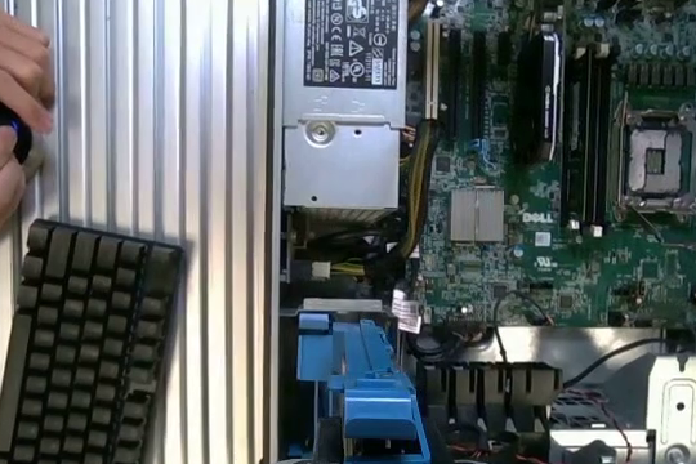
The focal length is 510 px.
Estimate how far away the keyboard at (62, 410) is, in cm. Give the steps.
Physical span ≈ 12.1 cm
Opposite edges: (0, 399), (148, 426)
Apparent span = √((148 − 0)² + (426 − 399)²) = 150 px
Distance = focal length × physical span ÷ apparent span = 510 × 12.1 ÷ 150 = 41.1 cm
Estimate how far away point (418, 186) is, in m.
0.346
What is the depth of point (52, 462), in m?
0.413
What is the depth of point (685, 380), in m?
0.359
